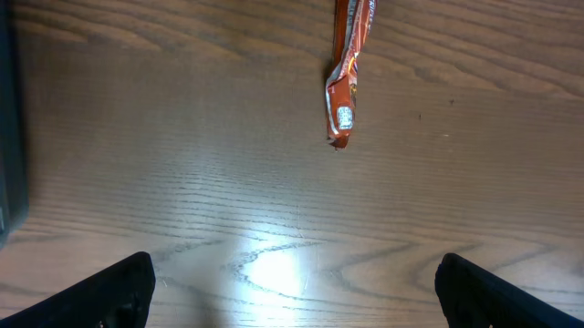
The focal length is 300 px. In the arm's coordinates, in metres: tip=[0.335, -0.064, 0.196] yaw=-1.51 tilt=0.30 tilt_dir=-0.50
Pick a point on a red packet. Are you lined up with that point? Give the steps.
Red packet: at (348, 24)
Going straight down, the gripper lands at: (259, 157)
Gap right in the image: about 0.075 m
Gap up in the image: about 0.121 m
Image right, in the arm's axes = (cos(yaw), sin(yaw)) = (cos(-1.51), sin(-1.51)) = (0.061, -0.998)
Image up, in the arm's axes = (-sin(yaw), cos(yaw)) = (0.998, 0.061)
Move = gap right * image right + gap up * image up = 0.075 * (0.061, -0.998) + 0.121 * (0.998, 0.061) = (0.125, -0.067) m
Goal = tip + move = (0.335, -0.064) + (0.125, -0.067) = (0.460, -0.131) m
Length of the move = sqrt(0.125^2 + (-0.067)^2) = 0.142 m
Lined up (within 0.02 m)? 0.142 >= 0.02, so no
